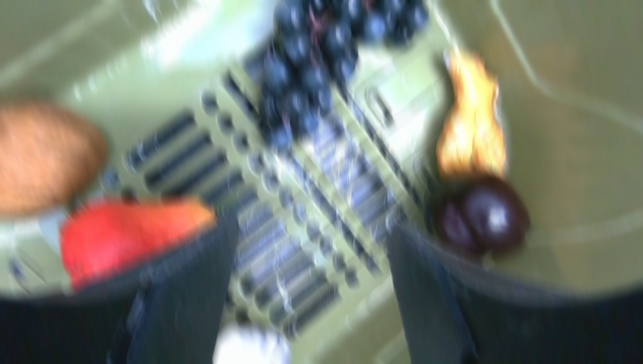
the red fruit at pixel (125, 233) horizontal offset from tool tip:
left 0.091 m
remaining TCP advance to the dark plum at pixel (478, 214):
0.034 m
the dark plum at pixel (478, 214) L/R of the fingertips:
right
